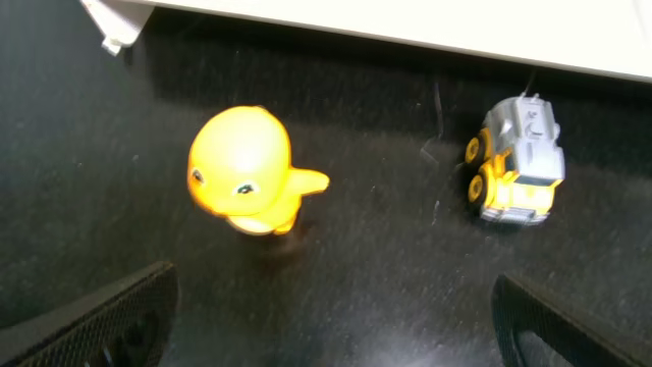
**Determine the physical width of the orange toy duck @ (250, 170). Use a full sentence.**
The true width of the orange toy duck @ (250, 170) is 0.067 m.

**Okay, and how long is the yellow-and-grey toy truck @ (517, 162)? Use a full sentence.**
The real-world length of the yellow-and-grey toy truck @ (517, 162) comes to approximately 0.115 m.

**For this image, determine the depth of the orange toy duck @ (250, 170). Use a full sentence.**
Seen from the camera, the orange toy duck @ (250, 170) lies at a depth of 0.186 m.

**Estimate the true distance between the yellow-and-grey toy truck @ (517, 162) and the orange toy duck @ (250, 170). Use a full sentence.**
The yellow-and-grey toy truck @ (517, 162) and the orange toy duck @ (250, 170) are 0.218 m apart.

